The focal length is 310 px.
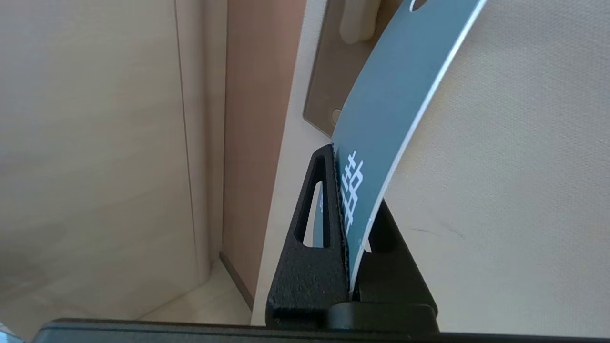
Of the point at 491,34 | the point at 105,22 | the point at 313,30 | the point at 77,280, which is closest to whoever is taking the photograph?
the point at 491,34

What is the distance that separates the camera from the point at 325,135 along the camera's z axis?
0.906 ft

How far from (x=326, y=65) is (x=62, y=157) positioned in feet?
1.62

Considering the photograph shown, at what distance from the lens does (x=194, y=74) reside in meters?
0.56

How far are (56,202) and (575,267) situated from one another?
69.0 cm

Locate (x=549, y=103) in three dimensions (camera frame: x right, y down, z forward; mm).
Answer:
(121, -34, 150)

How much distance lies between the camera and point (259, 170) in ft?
2.23

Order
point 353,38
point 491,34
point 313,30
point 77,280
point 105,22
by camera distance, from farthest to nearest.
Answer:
point 77,280, point 105,22, point 313,30, point 353,38, point 491,34

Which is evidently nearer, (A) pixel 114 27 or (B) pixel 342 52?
(B) pixel 342 52

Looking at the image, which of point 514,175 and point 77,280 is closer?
point 514,175

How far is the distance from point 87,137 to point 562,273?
2.017 feet

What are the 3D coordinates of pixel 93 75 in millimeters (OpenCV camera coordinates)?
(-316, -144, 450)

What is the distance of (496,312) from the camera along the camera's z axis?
0.22 metres

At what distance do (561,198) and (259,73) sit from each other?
491mm

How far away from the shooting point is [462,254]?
0.722ft

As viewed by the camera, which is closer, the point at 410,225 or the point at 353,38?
the point at 353,38

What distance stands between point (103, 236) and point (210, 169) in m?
0.27

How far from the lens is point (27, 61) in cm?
39.3

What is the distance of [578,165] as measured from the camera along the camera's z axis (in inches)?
5.94

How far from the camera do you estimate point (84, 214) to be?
0.58 metres

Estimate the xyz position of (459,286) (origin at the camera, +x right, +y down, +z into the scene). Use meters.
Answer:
(0.118, 0.088, 0.233)

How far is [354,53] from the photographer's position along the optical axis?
0.640 ft

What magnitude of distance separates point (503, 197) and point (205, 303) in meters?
0.96
